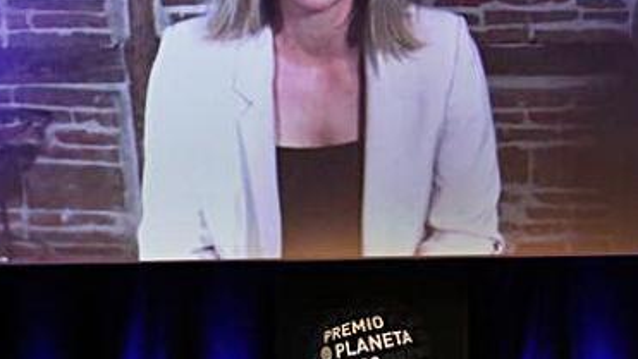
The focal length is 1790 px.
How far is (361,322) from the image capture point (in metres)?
12.9

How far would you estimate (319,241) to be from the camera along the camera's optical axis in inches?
467

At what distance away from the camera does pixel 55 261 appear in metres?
11.8

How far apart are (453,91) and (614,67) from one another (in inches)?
43.2

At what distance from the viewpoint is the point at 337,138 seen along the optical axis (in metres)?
11.8

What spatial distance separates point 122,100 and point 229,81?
2.34 ft

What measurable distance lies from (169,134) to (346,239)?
1.36m

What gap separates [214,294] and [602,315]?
2.97m

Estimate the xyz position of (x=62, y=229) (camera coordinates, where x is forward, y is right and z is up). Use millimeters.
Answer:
(11777, -1689, -329)

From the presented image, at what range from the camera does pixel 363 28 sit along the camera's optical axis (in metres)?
11.8

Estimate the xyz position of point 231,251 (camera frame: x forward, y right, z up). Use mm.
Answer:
(11817, -580, -478)

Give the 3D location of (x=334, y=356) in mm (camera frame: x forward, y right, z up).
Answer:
(12822, 111, -1271)

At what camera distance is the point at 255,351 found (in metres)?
13.2

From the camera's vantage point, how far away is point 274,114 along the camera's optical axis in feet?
38.8

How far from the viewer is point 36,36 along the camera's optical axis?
460 inches

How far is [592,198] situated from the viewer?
12.0m

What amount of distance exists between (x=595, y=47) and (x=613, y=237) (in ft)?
4.22

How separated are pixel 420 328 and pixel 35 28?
3531 millimetres
